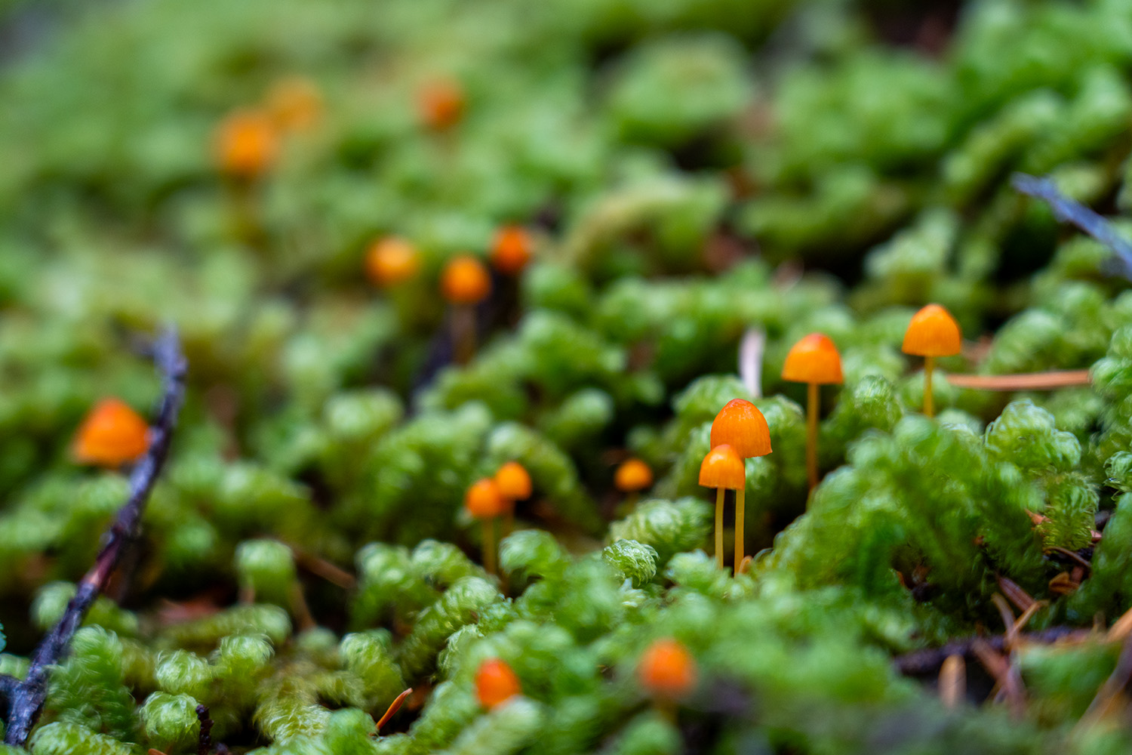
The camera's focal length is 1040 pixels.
Compute the real length of the orange mushroom located at (745, 444). Round it.
=> roughly 3cm
How far should the jaws open to grab the orange mushroom located at (745, 444)? Round it.
=> roughly 1cm
Please work out how wide the tiny mushroom located at (814, 374) is. Round it.
=> roughly 1cm
What is the true 3D distance from the mushroom stem located at (812, 433) to the small orange cap in moss located at (111, 435)? Round it.
=> roughly 14cm
